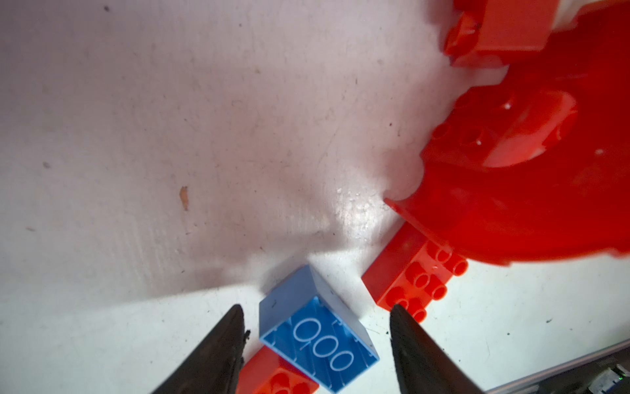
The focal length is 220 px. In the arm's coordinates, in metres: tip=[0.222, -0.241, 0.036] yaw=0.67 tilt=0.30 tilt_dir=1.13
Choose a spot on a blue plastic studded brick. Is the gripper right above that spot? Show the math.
Blue plastic studded brick: pixel (316, 337)
Where the gripper would land: (315, 318)
Offset right in the image ≈ 0.000 m
Offset up in the image ≈ -0.009 m
Image right, in the arm's axes = (cos(yaw), sin(yaw)) = (cos(0.67), sin(0.67)) = (0.784, 0.621)
Image up, in the arm's axes = (-sin(yaw), cos(yaw)) = (-0.621, 0.784)
Move = offset right × image right + offset up × image up = 0.000 × (0.784, 0.621) + (-0.009) × (-0.621, 0.784) = (0.006, -0.007) m
Target = tip + move = (0.222, -0.241) + (0.006, -0.007) = (0.228, -0.248) m
Distance to move = √(0.006² + (-0.007)²) = 0.009 m
Lined up (within 0.02 m)? 0.009 < 0.02, so yes
